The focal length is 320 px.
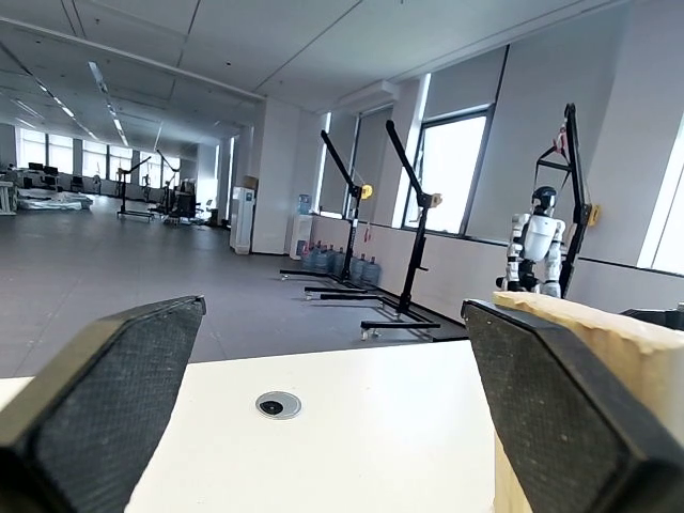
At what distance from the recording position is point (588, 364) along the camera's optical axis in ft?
0.199

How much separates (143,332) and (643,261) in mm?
2927

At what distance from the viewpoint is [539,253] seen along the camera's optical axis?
2003mm

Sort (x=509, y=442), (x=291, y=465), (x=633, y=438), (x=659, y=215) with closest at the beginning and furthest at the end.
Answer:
(x=633, y=438) < (x=509, y=442) < (x=291, y=465) < (x=659, y=215)

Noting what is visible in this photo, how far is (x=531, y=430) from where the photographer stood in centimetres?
6.8

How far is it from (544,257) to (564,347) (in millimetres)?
2338

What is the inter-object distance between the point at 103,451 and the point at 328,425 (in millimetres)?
344

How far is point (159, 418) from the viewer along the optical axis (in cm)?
8.0

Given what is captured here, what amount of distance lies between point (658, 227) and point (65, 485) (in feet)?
9.703

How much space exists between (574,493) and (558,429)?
0.037 ft

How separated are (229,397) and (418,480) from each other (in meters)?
0.231

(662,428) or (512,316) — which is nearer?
(662,428)

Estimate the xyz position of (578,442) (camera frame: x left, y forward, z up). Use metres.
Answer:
(-0.042, 0.058, -0.029)

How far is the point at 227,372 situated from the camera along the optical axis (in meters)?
0.440

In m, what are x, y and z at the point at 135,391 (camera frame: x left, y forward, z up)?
(0.045, 0.070, -0.024)

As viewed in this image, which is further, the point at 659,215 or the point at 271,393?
the point at 659,215

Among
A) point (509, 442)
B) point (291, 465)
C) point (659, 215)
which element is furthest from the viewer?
point (659, 215)

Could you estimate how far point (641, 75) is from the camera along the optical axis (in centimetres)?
210.2

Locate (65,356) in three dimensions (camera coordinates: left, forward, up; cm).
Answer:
(5.4, 6.3, -1.5)

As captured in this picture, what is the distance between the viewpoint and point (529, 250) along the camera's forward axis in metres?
1.998

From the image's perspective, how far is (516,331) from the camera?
0.072m

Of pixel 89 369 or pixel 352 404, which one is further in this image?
pixel 352 404

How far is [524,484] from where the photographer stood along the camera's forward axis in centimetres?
7.2
